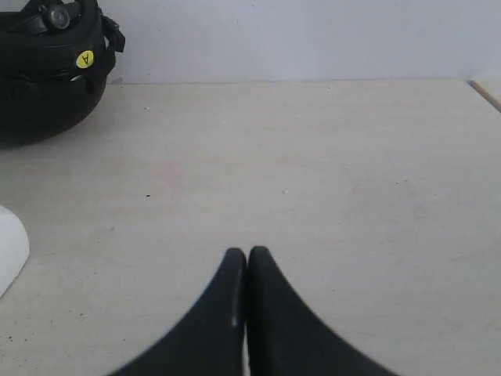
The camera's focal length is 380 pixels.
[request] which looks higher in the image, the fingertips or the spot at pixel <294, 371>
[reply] the fingertips
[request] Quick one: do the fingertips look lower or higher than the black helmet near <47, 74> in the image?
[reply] lower
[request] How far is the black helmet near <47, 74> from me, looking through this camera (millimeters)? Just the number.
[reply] 422
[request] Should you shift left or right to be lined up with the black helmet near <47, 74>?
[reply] left
